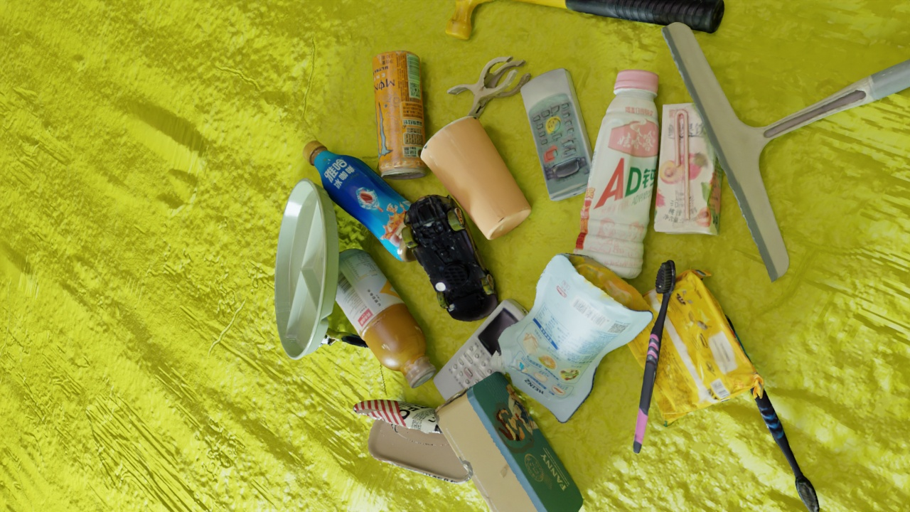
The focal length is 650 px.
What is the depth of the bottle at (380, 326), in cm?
80.1
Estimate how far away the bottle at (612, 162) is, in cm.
63.7
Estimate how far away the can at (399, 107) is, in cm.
78.6
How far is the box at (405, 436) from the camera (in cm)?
77.3
